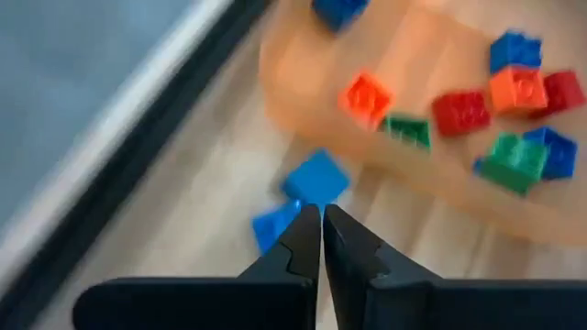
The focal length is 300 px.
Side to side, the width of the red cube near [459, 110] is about 4.0 cm.
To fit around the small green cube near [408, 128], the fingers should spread 1.6 cm.
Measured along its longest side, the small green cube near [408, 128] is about 3.6 cm.
